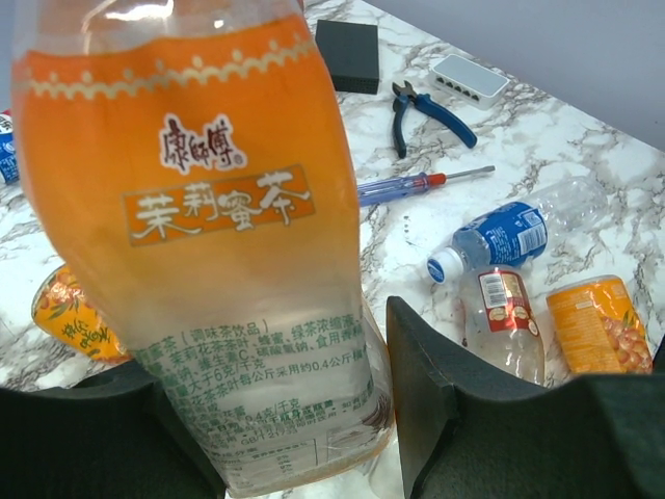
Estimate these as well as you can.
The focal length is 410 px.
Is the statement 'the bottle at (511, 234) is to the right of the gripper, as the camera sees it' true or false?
true
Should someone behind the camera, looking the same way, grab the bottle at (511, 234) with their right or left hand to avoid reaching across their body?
right
